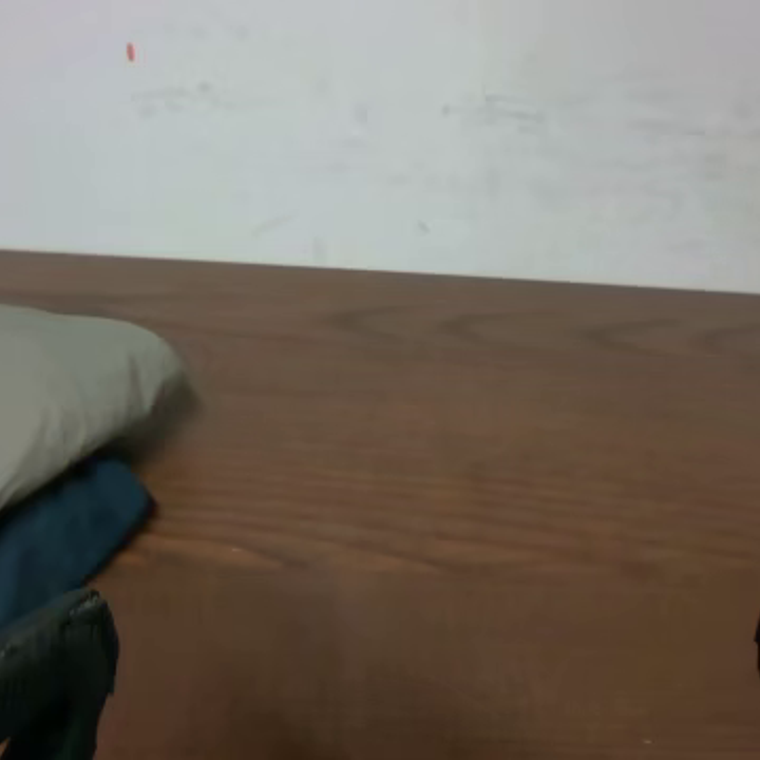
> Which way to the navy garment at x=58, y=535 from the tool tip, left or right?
Left, that's it.
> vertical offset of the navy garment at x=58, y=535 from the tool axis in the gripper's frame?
Shift 11.1 centimeters down.
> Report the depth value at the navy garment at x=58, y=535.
The depth is 28.5 centimeters.
